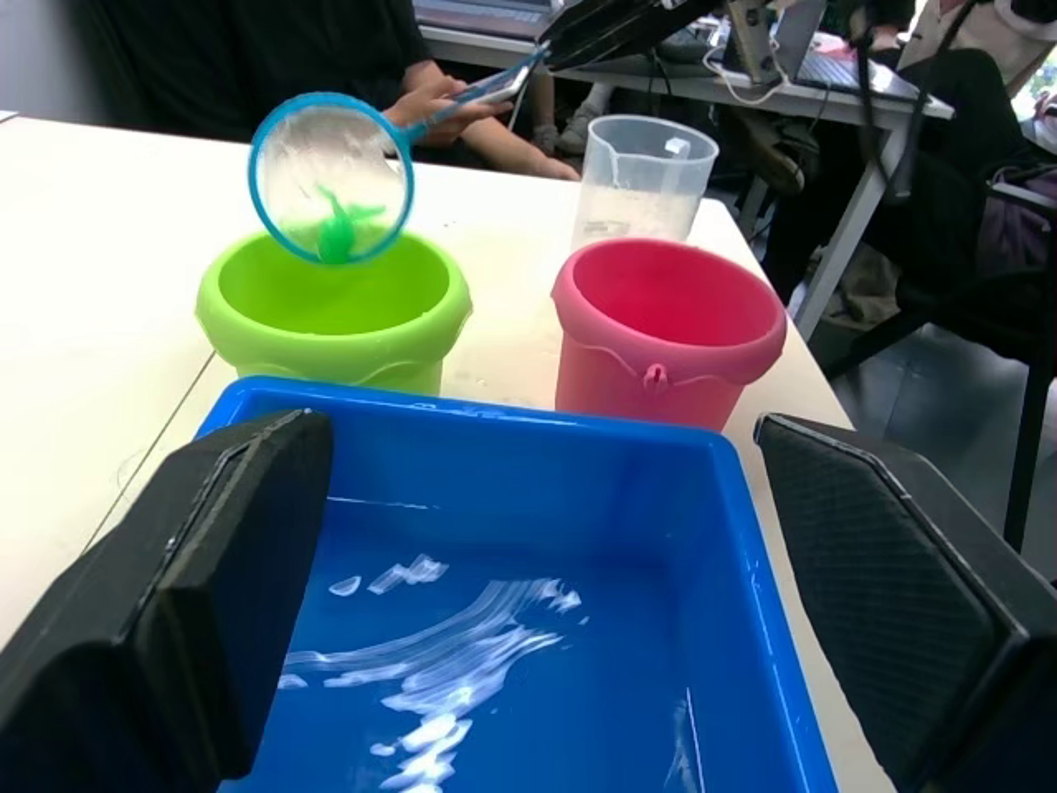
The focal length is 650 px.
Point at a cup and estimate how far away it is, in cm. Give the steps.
Pixel: (648, 175)
Opposite edges: (582, 179), (701, 197)
Apparent span = sqrt((701 - 582)**2 + (197 - 179)**2) = 120 px
Physical span ~ 8.6 cm
Distance from the camera = focal length * physical span / apparent span = 650 * 8.6 / 120 = 46.6 cm
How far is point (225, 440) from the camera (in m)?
0.075
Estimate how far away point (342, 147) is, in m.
0.282
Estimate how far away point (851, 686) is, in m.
0.073
